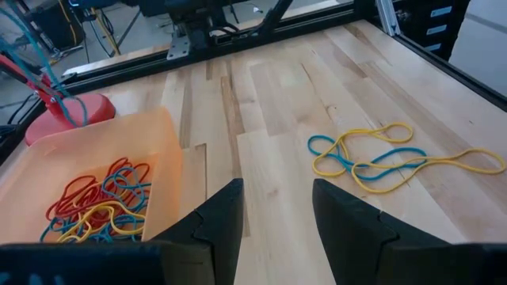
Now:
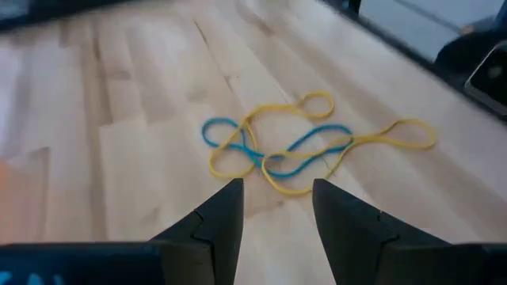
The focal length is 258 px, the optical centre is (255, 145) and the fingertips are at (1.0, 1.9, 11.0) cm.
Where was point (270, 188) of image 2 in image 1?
[357, 186]
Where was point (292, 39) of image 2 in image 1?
[382, 81]
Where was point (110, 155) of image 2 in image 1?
[244, 153]
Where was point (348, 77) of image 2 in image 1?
[428, 113]
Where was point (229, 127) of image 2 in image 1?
[327, 142]
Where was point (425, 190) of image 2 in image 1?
[489, 205]
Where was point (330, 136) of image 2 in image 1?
[407, 156]
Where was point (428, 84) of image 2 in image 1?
out of view
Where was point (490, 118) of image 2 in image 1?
out of view
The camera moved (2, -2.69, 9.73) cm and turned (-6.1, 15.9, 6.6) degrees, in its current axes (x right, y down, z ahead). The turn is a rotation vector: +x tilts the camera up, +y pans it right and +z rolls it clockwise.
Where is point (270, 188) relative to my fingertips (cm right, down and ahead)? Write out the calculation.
In image 1: (357, 186)
Lens distortion: small
With the camera's turn undone = (357, 186) rotated by (6.1, -15.9, -6.6) degrees = (282, 149)
Shift in y = 149 - 188 = -39 px
Pixels from centre = 149 - 145 = 4 px
Depth = (focal length × move down - pixels from centre × move ahead) / shift = (258 × (-2.69) - 4 × 9.73) / (-39) = (-694.02 - 38.92) / (-39) = -732.94 / (-39) = 18.8 cm
Right of the camera = (x - centre x) × depth / focal length = (270 - 255) × 18.8 / 258 = 1.1 cm
Down from the camera = (y - centre y) × depth / focal length = (188 - 145) × 18.8 / 258 = 3.1 cm
Offset = (right, down, depth) - fingertips = (1.1, 3.1, 18.8) - (1.0, 1.9, 11.0) = (0.1, 1.2, 7.8) cm
Between the fingers? no
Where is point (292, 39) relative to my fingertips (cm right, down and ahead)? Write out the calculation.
In image 1: (382, 81)
Lens distortion: small
With the camera's turn undone = (382, 81) rotated by (6.1, -15.9, -6.6) degrees = (296, 48)
Shift in y = 48 - 39 = 9 px, too small to triangulate
Depth by eye ≈ 31.1 cm
Right of the camera = (x - centre x) × depth / focal length = (292 - 255) × 31.1 / 258 = 4.5 cm
Down from the camera = (y - centre y) × depth / focal length = (39 - 145) × 31.1 / 258 = -12.8 cm
Offset = (right, down, depth) - fingertips = (4.5, -12.8, 31.1) - (1.0, 1.9, 11.0) = (3.5, -14.7, 20.1) cm
Between the fingers? no
